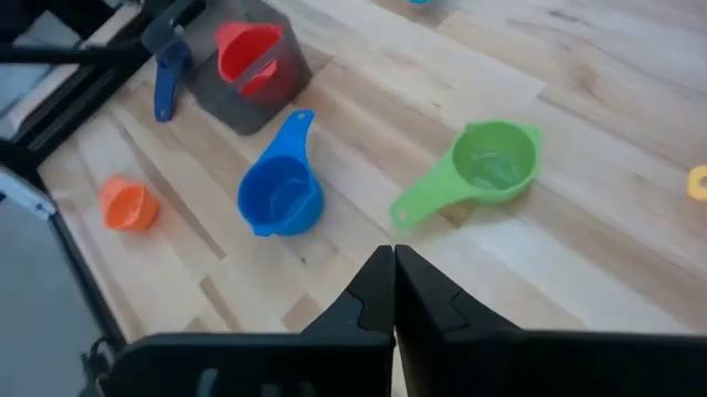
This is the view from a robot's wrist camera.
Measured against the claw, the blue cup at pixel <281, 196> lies left.
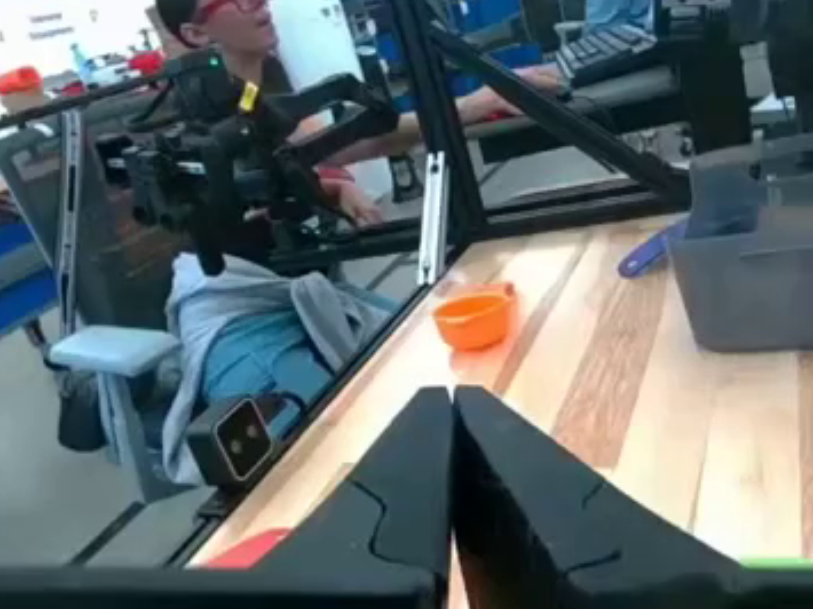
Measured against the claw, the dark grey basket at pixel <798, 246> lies right.
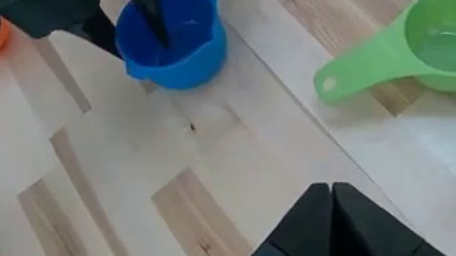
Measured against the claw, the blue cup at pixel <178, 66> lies left.
